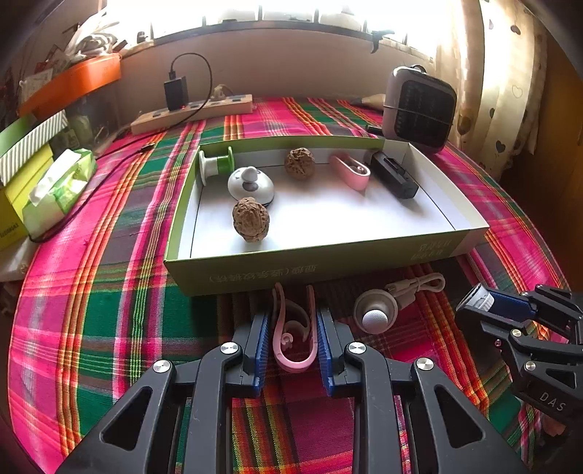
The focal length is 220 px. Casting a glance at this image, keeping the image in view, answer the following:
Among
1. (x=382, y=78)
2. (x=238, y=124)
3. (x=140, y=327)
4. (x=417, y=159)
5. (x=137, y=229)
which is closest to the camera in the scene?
(x=140, y=327)

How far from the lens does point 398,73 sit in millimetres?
222

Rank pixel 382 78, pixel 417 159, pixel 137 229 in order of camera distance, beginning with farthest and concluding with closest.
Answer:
pixel 382 78
pixel 417 159
pixel 137 229

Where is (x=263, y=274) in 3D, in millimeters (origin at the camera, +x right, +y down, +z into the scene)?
(-15, 14, 118)

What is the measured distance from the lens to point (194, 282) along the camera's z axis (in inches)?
4.50

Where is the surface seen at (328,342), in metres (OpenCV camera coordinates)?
(0.015, 0.037, 0.082)

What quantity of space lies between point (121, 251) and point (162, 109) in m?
0.38

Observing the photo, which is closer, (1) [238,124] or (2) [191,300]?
(2) [191,300]

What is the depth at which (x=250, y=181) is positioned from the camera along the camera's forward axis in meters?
0.17

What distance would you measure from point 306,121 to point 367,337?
1.138ft

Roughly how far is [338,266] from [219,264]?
0.07m

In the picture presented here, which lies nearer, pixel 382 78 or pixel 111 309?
pixel 111 309

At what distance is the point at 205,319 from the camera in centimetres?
12.1

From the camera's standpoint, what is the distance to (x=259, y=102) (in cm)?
42.5

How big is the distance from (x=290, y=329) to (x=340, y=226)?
0.09 m

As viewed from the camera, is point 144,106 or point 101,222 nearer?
point 101,222

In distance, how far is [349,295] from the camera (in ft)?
0.45

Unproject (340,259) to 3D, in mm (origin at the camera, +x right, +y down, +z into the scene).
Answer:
(27, 6, 121)

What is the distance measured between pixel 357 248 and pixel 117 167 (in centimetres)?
33.0

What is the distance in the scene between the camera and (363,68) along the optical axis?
43.7 cm

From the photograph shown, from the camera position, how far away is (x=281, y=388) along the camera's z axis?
3.90 inches

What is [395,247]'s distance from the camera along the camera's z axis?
0.12m

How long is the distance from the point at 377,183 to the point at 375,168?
18 mm
